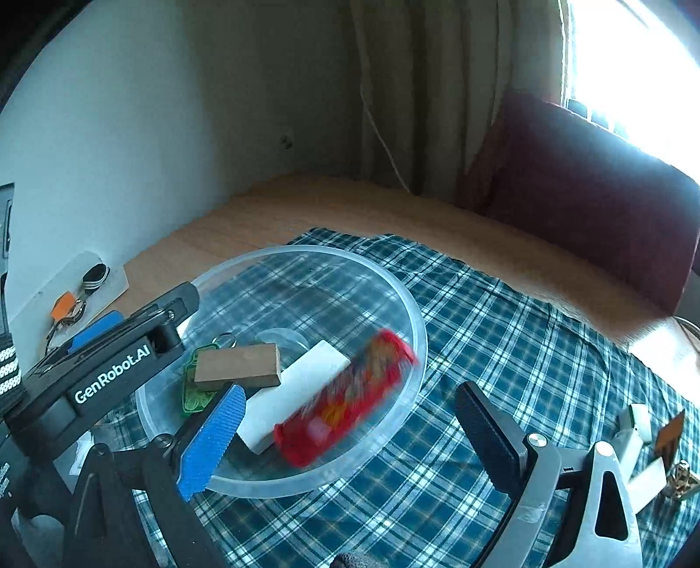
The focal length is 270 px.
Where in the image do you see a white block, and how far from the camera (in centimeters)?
(297, 385), 17.1 centimeters

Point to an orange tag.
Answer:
(669,432)

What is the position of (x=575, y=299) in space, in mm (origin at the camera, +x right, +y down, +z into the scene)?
(267, -8, 239)

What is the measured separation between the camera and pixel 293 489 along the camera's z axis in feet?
0.35

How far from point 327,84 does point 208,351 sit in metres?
0.68

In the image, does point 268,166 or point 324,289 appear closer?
point 324,289

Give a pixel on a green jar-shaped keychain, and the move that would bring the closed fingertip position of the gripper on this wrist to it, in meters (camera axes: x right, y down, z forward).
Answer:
(197, 393), offset (-0.110, 0.025, 0.031)

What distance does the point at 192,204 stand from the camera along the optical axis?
45.0 centimetres

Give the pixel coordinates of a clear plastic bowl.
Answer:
(306, 250)

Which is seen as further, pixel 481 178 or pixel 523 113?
pixel 481 178

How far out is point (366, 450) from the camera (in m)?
0.12

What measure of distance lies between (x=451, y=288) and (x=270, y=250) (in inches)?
7.43

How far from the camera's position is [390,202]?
427 mm

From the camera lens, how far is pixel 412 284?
26.6 cm

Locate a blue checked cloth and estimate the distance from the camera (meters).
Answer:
(502, 349), 0.200 meters

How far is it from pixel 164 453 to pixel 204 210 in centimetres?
54.4

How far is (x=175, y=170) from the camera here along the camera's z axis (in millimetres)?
388

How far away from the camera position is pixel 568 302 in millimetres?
237

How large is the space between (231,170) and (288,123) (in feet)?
0.58

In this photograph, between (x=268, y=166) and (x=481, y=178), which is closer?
(x=481, y=178)

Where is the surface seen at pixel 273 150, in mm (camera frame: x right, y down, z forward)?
(-179, -357, 525)

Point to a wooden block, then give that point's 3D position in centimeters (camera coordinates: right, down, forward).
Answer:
(238, 366), at (-7.5, 4.0, 16.4)

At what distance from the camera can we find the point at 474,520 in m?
0.11
